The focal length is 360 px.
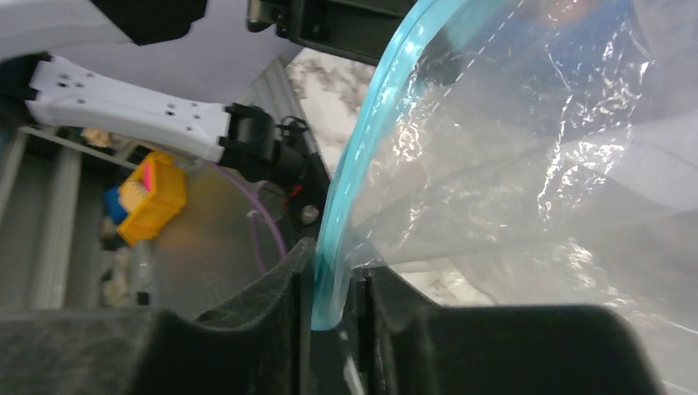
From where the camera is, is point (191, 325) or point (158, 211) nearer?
point (191, 325)

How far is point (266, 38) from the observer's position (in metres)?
0.69

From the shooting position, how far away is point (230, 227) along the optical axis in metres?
0.64

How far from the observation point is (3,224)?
6.151ft

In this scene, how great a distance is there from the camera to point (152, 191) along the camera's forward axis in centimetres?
73.2

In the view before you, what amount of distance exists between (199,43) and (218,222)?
0.33 metres

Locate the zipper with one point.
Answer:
[362,140]

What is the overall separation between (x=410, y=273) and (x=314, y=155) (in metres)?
0.25

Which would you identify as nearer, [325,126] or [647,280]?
[647,280]

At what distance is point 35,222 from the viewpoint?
199.6 centimetres

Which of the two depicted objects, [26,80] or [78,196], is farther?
[78,196]

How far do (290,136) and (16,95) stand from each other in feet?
1.11

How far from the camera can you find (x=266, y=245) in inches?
22.38

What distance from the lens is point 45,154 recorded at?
225.5 centimetres

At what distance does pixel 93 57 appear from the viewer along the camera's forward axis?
60.1 centimetres

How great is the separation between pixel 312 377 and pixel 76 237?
2428 millimetres

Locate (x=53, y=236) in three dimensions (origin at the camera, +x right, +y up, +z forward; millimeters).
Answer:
(-1671, -205, 1972)

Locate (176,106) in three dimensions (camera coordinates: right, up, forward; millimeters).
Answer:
(-214, 114, 433)
